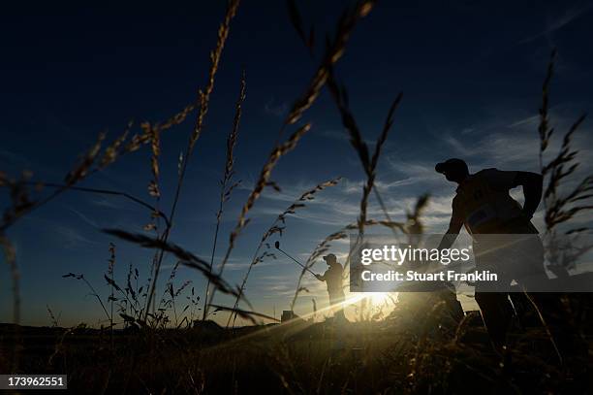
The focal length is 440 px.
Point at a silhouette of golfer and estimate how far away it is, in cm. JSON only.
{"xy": [497, 218], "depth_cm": 359.6}
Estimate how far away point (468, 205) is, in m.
3.904
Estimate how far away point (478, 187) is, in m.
3.825
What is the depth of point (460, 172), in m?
4.043
